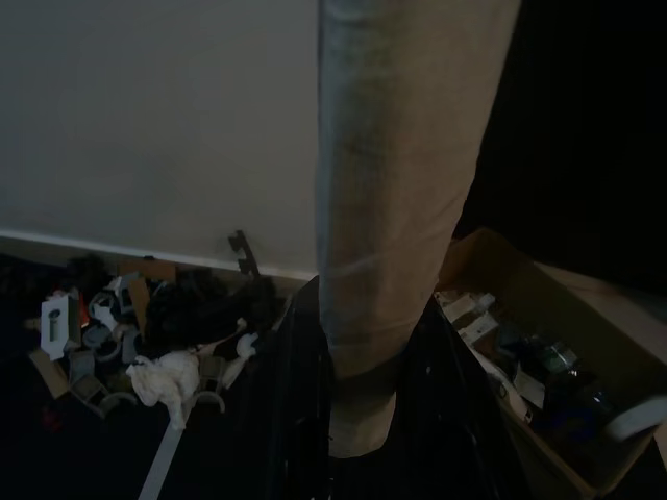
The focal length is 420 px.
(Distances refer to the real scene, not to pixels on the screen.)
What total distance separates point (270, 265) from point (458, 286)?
0.899 feet

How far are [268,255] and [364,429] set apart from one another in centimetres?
48.4

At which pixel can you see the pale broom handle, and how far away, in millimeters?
[401, 207], 57 millimeters

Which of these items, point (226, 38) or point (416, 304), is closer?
point (416, 304)

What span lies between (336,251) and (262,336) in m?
0.516

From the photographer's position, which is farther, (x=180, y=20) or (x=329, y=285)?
(x=180, y=20)

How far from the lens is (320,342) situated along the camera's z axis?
0.070 metres

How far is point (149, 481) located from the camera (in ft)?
1.535

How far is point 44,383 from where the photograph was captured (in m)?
0.528

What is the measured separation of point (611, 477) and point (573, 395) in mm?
116

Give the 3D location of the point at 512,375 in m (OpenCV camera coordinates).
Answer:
(0.223, 0.157, 0.519)

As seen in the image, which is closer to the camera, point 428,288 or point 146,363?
point 428,288

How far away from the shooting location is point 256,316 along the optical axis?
57.4 cm

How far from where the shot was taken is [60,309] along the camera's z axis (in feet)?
1.841

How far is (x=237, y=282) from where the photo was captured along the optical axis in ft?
1.938

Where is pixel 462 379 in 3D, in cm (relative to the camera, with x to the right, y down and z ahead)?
(2.0, 2.0, 6.6)

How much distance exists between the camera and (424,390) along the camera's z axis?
0.218ft

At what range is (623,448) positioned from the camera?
434mm
